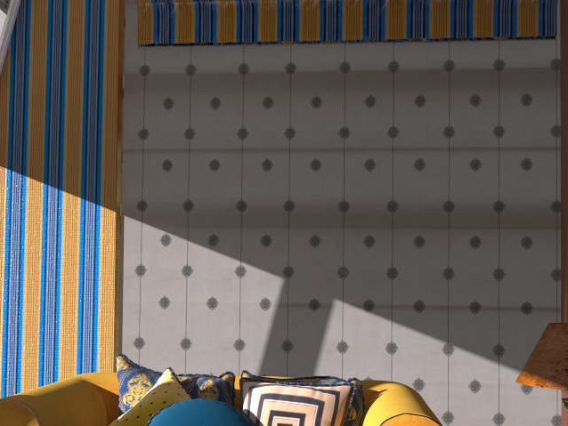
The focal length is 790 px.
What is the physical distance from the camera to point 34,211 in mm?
5179

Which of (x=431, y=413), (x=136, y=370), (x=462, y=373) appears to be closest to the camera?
(x=431, y=413)

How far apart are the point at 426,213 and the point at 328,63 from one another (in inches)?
45.8

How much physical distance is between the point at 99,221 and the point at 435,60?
2412mm

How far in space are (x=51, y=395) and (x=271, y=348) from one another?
201 centimetres

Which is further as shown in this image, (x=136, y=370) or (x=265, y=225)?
(x=265, y=225)

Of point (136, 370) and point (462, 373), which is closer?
point (136, 370)

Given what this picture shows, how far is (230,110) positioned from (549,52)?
80.9 inches

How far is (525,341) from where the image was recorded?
496 centimetres

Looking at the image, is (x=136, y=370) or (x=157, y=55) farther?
(x=157, y=55)

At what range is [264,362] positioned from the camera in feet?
16.5

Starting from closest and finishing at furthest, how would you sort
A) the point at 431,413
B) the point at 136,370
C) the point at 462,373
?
1. the point at 431,413
2. the point at 136,370
3. the point at 462,373

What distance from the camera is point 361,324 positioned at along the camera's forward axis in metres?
5.02

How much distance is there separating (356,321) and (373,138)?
1.18 meters

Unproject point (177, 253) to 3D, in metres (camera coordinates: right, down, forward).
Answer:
(-0.70, 0.26, 5.13)

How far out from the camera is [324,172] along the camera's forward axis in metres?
5.13

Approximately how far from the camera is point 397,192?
510 centimetres

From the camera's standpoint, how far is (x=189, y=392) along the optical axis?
3452 mm

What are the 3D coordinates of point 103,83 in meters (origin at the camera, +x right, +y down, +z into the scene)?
(-1.20, -0.86, 5.24)

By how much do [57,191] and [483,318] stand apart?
288 cm

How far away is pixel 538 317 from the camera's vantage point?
4.97 m

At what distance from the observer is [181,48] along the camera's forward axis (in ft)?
17.3

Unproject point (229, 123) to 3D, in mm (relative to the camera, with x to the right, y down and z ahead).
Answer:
(-361, -587, 5205)
